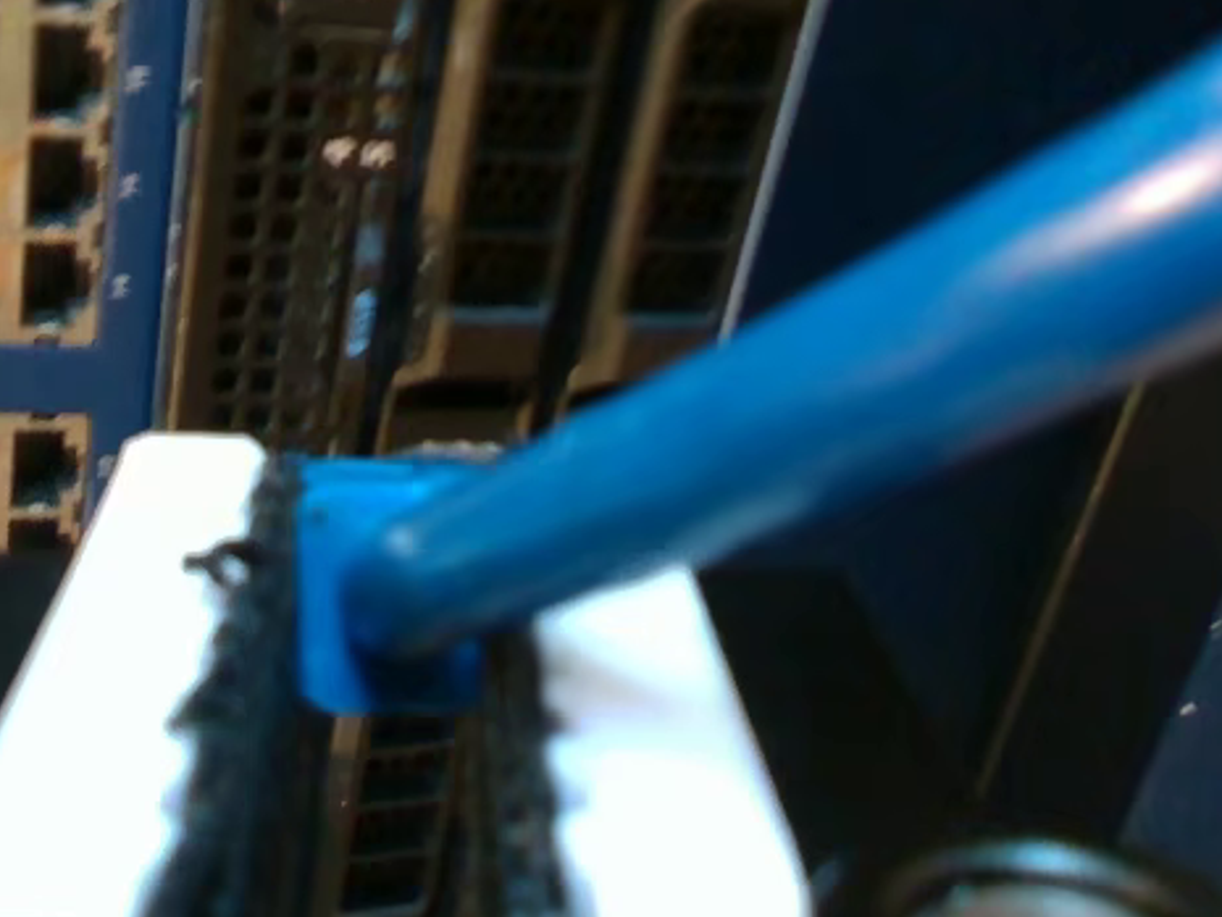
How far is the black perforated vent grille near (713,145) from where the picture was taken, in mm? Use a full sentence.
The black perforated vent grille near (713,145) is at a depth of 222 mm.
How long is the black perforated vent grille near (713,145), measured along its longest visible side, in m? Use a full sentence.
Taking its longest dimension, the black perforated vent grille near (713,145) measures about 0.042 m.
